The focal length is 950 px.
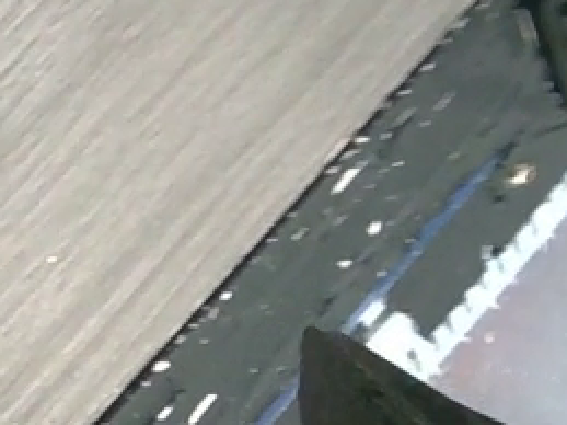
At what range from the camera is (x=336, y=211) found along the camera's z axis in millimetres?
334

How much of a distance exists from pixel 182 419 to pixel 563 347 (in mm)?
231

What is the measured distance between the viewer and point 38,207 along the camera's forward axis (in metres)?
0.25

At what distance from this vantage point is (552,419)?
0.51 meters

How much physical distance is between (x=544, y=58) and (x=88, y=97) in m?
0.20

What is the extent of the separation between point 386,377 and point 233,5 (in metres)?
0.17

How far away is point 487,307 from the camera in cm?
42.0

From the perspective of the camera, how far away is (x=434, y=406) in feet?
0.36

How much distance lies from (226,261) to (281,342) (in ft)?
0.16

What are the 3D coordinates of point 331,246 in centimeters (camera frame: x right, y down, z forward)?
(1.5, 1.2, 34.0)

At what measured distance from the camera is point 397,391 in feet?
0.37

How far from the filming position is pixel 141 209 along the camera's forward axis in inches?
10.78

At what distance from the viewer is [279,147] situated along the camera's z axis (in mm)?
304

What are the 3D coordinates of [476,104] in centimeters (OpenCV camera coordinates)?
(6.7, -3.9, 36.3)

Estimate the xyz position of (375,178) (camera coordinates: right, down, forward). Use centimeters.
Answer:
(3.0, -1.2, 34.2)

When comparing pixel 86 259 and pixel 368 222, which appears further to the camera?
pixel 368 222

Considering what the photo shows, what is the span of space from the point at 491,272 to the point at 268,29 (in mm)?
176

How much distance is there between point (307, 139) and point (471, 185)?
0.09 metres

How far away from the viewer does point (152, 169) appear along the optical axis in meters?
0.27
